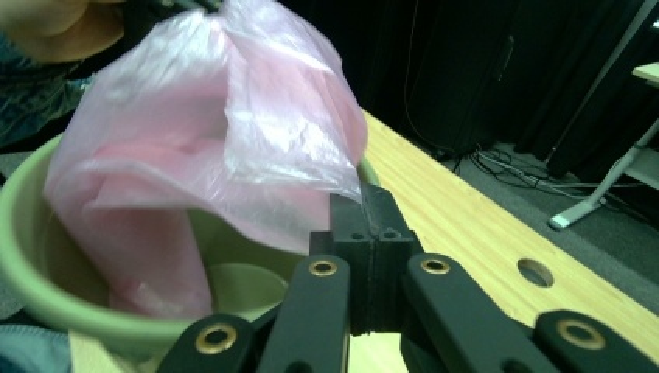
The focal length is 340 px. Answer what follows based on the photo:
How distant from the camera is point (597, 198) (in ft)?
5.619

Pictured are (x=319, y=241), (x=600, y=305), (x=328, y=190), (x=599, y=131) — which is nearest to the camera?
(x=319, y=241)

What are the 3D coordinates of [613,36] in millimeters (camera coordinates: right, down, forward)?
(1376, -726, 1626)

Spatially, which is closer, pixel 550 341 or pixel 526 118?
pixel 550 341

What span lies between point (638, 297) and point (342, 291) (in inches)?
71.66

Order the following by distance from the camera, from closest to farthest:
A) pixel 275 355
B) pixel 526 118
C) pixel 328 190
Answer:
pixel 275 355 < pixel 328 190 < pixel 526 118

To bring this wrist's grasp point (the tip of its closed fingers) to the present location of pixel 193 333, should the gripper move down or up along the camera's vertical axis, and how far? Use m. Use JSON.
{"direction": "down", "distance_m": 0.018}

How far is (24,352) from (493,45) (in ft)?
5.525

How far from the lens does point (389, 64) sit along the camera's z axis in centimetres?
170.0

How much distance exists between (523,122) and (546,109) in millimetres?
144

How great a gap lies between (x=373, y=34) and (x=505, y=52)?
1.957ft

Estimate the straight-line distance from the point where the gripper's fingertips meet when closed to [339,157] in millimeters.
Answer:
23

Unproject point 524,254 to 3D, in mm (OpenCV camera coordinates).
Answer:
(286, 99, 492)

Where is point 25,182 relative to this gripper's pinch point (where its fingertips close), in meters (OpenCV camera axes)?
(-0.179, -0.009, 0.076)

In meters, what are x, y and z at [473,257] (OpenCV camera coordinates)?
(0.201, 0.099, 0.469)

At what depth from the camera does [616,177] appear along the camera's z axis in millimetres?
1617

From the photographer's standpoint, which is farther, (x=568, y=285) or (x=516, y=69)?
(x=516, y=69)

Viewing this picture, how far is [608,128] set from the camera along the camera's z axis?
177.6cm

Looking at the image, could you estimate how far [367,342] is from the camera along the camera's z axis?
0.349 meters

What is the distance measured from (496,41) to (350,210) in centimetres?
163.1

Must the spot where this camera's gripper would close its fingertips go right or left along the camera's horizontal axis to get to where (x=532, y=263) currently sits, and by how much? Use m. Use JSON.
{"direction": "right", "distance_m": 0.281}

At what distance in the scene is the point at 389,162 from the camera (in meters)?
0.631

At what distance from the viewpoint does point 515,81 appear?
1.722 m

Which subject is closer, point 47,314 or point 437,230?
point 47,314

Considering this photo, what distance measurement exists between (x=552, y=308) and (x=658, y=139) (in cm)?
170.9

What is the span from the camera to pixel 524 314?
0.406m

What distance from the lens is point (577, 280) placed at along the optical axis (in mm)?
465
